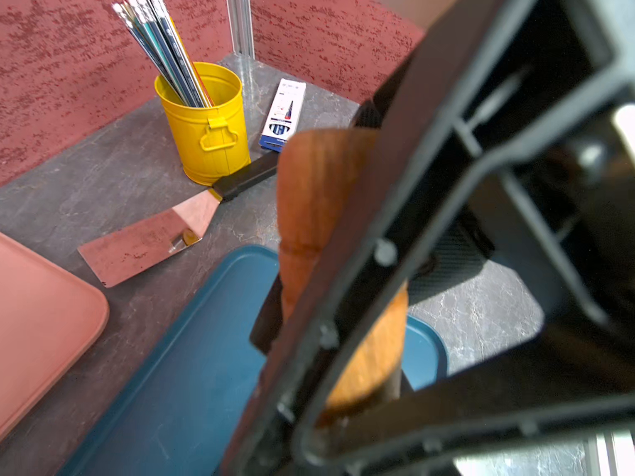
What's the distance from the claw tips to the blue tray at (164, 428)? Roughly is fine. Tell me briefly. About 23 cm straight-line.
